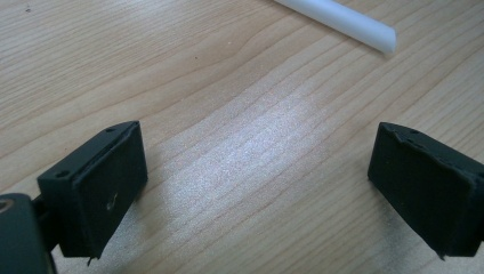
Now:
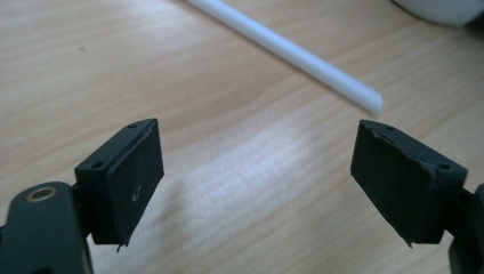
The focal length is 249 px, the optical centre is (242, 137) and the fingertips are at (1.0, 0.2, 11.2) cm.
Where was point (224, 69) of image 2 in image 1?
[201, 19]
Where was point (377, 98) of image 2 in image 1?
[389, 34]
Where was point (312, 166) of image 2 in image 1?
[314, 120]
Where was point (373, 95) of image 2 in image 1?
[384, 31]
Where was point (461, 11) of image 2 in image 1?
out of view
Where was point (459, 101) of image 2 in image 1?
out of view
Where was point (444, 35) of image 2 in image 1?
out of view
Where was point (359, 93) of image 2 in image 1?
[366, 30]
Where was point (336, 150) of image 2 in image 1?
[342, 99]
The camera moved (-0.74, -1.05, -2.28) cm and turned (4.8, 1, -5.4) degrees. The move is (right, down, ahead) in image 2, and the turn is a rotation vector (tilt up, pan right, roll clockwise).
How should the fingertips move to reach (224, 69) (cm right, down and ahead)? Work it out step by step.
In image 1: (201, 19)
Lens distortion: small
Without the rotation = (201, 19) rotated by (-4.8, -1, 5.4) degrees = (208, 40)
Parallax in y = 40 - 69 = -29 px
Pixels from centre = 40 - 137 = -97 px
Depth = (focal length * move down - pixels from centre * move ahead) / parallax = (249 * (-1.05) - (-97) * (-2.28)) / (-29) = (-261.45 - 221.16) / (-29) = -482.61 / (-29) = 16.6 cm
Right of the camera = (x - centre x) * depth / focal length = (224 - 242) * 16.6 / 249 = -1.2 cm
Down from the camera = (y - centre y) * depth / focal length = (69 - 137) * 16.6 / 249 = -4.5 cm
Offset = (right, down, depth) - fingertips = (-1.2, -4.5, 16.6) - (1.0, 0.2, 11.2) = (-2.2, -4.7, 5.4) cm
Between the fingers? no
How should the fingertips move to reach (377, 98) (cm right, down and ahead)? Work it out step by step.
In image 1: (389, 34)
Lens distortion: small
Without the rotation = (389, 34) rotated by (-4.8, -1, 5.4) degrees = (387, 72)
Parallax in y = 72 - 98 = -26 px
Pixels from centre = 72 - 137 = -65 px
Depth = (focal length * move down - pixels from centre * move ahead) / parallax = (249 * (-1.05) - (-65) * (-2.28)) / (-26) = (-261.45 - 148.2) / (-26) = -409.65 / (-26) = 15.8 cm
Right of the camera = (x - centre x) * depth / focal length = (377 - 242) * 15.8 / 249 = 8.6 cm
Down from the camera = (y - centre y) * depth / focal length = (98 - 137) * 15.8 / 249 = -2.5 cm
Offset = (right, down, depth) - fingertips = (8.6, -2.5, 15.8) - (1.0, 0.2, 11.2) = (7.6, -2.7, 4.6) cm
Between the fingers? no
